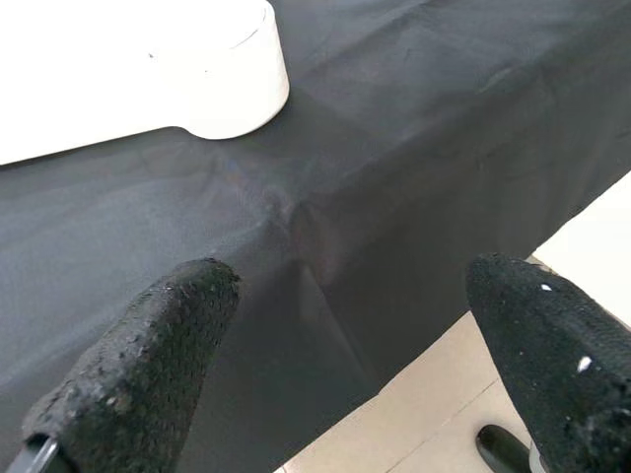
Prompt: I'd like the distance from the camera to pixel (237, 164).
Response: 21.1 cm.

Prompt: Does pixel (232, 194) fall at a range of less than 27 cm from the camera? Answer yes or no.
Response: Yes.

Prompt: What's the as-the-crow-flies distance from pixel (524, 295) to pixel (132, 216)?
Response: 18.4 cm.

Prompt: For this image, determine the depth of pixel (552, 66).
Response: 23.3 cm.

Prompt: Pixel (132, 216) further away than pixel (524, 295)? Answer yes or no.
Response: Yes.

